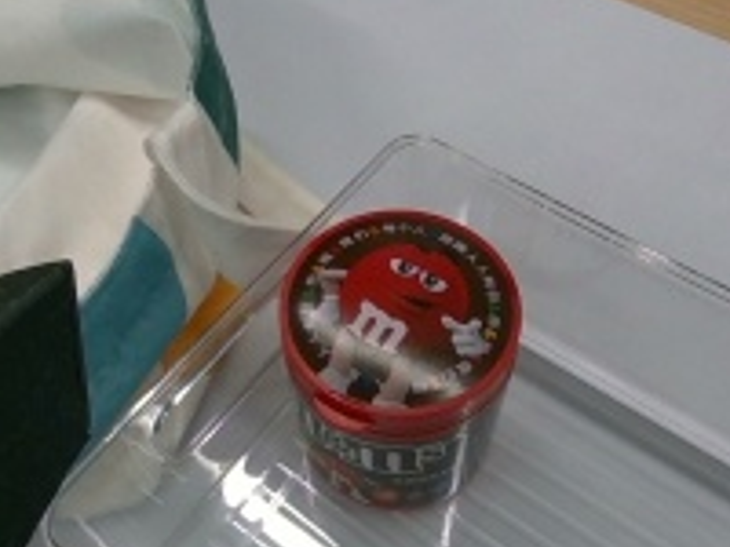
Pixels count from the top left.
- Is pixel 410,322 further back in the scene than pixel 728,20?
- No
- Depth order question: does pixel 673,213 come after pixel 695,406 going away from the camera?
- Yes
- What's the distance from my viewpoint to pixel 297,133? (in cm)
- 35.6cm
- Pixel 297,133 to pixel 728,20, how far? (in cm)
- 24.8cm
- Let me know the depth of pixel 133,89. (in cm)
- 29.6cm
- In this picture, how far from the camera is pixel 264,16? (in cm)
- 40.2cm
